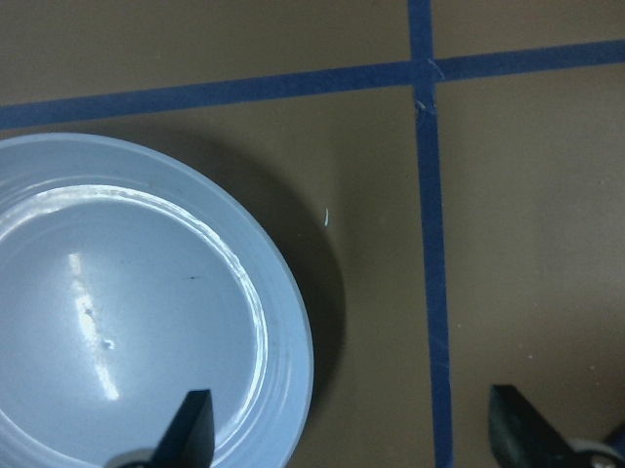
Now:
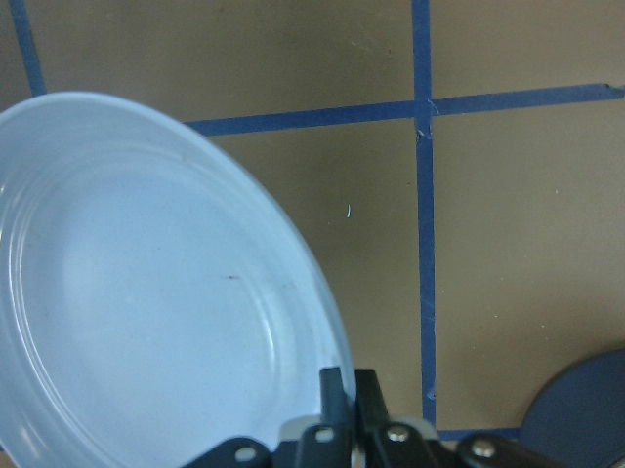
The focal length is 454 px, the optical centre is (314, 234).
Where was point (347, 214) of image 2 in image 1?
[324, 223]
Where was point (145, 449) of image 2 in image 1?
out of view
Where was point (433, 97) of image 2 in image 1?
[435, 56]
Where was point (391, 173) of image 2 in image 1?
[383, 162]
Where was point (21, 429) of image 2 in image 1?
out of view
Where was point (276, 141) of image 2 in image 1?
[224, 122]
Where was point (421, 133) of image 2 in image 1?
[422, 105]
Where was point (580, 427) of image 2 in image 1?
out of view
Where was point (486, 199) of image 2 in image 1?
[512, 195]
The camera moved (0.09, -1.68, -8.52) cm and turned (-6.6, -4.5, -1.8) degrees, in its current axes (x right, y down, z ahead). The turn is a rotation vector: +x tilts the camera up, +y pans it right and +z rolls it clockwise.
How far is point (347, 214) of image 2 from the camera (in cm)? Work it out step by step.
In image 1: (324, 223)
Lens distortion: small
Without the rotation = (324, 223) rotated by (6.6, 4.5, 1.8) degrees = (361, 171)
Shift in y = 171 − 214 = -43 px
Pixels from centre = 171 − 234 = -63 px
Depth = (focal length × move down − pixels from centre × move ahead) ÷ shift = (454 × (-1.68) − (-63) × (-8.52)) ÷ (-43) = (-762.72 − 536.76) ÷ (-43) = -1299.48 ÷ (-43) = 30.2 cm
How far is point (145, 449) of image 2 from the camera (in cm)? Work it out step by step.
In image 1: out of view, so can't triangulate
Estimated depth ≈ 19.5 cm
